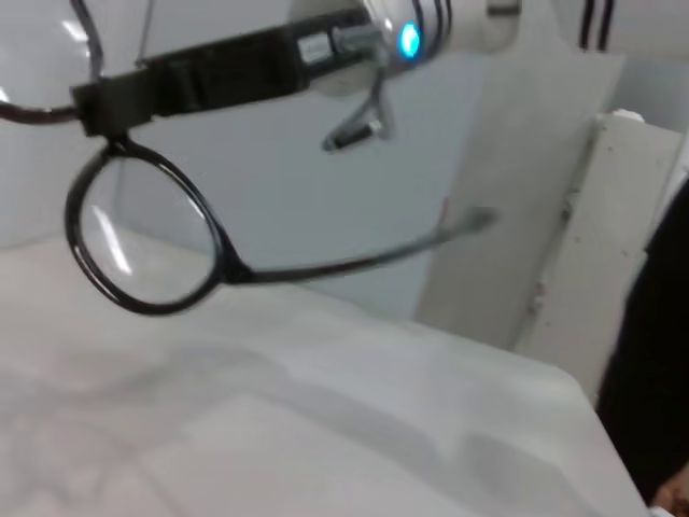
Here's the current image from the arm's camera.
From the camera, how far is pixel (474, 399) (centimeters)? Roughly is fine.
That's 60 centimeters.

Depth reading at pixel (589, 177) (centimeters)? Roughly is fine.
Pixel (589, 177) sits about 171 centimeters away.

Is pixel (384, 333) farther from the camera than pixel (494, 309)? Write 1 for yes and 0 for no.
0

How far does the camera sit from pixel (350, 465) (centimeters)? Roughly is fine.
Somewhere near 43 centimeters.

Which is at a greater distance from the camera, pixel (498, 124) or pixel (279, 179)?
Pixel (498, 124) is the farther one.

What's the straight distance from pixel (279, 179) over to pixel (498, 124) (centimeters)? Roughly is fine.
About 108 centimeters, straight-line.

